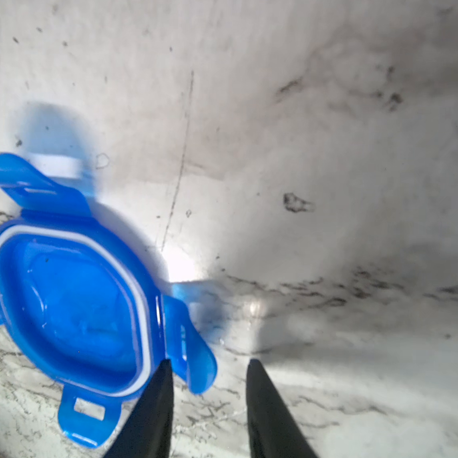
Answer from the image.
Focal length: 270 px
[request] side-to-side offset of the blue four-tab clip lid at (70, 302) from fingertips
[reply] 6.0 centimetres to the left or so.
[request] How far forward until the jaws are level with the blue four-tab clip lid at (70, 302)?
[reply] 2.4 centimetres ahead.
